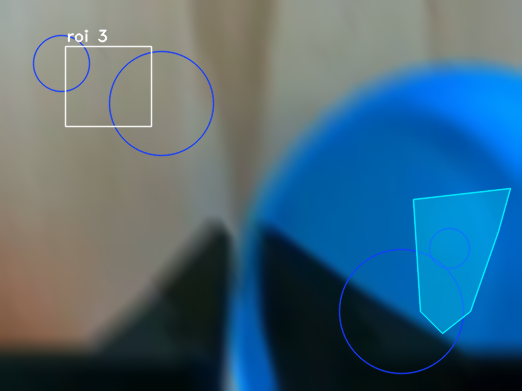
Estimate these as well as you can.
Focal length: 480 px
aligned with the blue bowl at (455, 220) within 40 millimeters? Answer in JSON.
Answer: {"answer": false}
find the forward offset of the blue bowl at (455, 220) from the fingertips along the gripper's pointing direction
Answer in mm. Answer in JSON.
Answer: {"answer_mm": 21}
